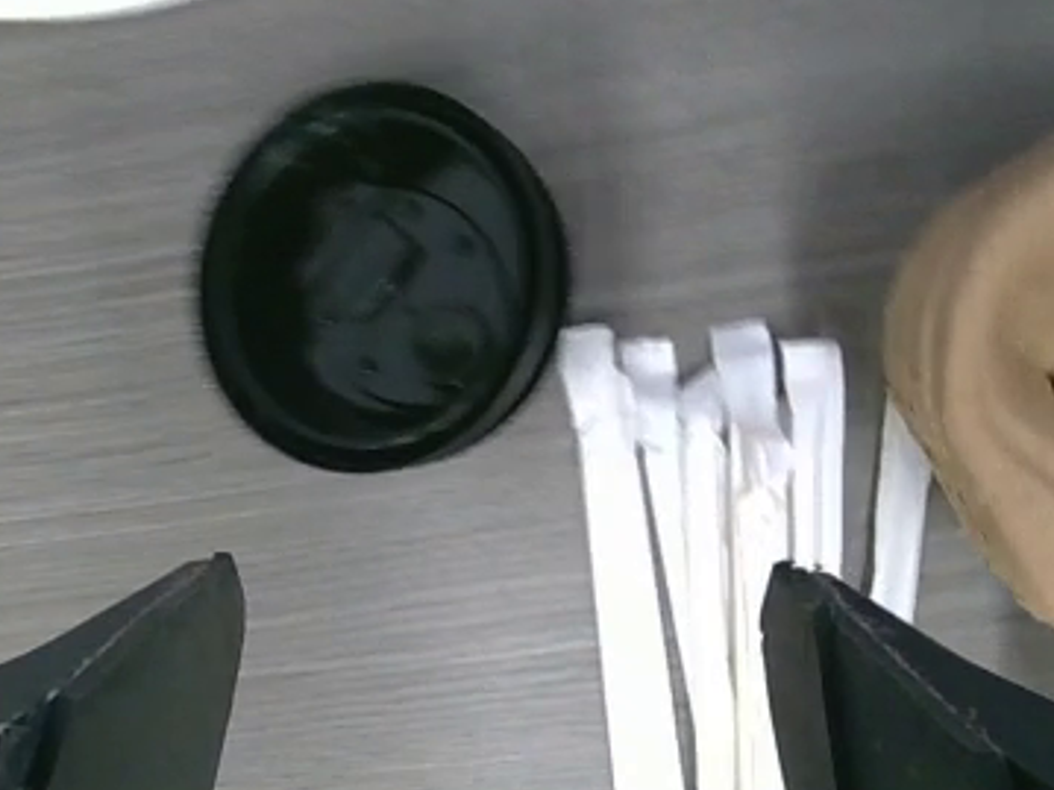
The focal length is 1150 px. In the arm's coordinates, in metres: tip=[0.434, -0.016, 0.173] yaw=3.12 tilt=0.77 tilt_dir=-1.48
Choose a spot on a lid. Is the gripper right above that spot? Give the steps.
Lid: pixel (386, 239)
Going straight down, the gripper lands at: (579, 464)
Gap right in the image ~ -0.045 m
Gap up in the image ~ 0.056 m
Image right, in the arm's axes = (cos(yaw), sin(yaw)) = (cos(3.12), sin(3.12)) = (-1.000, 0.022)
Image up, in the arm's axes = (-sin(yaw), cos(yaw)) = (-0.022, -1.000)
Move = gap right * image right + gap up * image up = -0.045 * (-1.000, 0.022) + 0.056 * (-0.022, -1.000) = (0.044, -0.057) m
New position = tip + move = (0.434, -0.016) + (0.044, -0.057) = (0.478, -0.073) m
Length of the move = sqrt(0.044**2 + (-0.057)**2) = 0.072 m
Lined up (within 0.02 m)? 0.072 >= 0.02, so no
